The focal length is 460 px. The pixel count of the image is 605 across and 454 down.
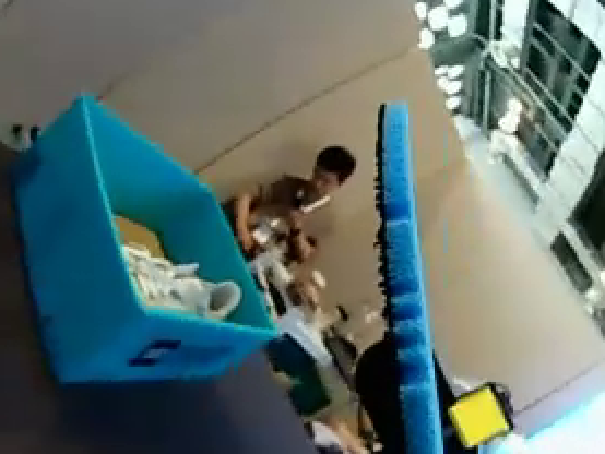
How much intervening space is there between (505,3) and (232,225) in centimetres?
513.9

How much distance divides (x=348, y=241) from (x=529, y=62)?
16.239 ft

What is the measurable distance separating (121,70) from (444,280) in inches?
77.64

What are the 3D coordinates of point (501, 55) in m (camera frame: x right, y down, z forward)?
(2.737, -2.718, 6.198)

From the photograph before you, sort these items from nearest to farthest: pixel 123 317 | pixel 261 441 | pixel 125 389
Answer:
pixel 123 317 → pixel 125 389 → pixel 261 441

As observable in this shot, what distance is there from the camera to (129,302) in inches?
15.70

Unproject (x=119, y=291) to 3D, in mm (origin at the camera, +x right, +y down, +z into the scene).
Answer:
(-173, 49, 406)

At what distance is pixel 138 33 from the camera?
1.713m

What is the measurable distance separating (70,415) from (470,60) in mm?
7391

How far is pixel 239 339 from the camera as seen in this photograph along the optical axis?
2.070ft

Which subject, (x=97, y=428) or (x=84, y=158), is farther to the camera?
(x=84, y=158)

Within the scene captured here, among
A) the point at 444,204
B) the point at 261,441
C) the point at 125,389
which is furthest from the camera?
the point at 444,204

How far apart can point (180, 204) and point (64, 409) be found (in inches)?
18.35

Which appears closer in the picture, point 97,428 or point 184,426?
point 97,428

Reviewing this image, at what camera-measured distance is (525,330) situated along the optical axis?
84.45 inches

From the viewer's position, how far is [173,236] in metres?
0.839

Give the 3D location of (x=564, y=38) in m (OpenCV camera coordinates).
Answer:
(3.083, -2.646, 4.956)

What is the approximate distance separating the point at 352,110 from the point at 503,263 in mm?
1204

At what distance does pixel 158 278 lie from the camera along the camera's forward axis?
555 millimetres

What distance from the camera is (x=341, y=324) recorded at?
2.184m

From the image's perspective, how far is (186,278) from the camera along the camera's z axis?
623 millimetres

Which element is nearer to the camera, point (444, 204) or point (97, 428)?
point (97, 428)

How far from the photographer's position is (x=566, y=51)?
16.454 ft
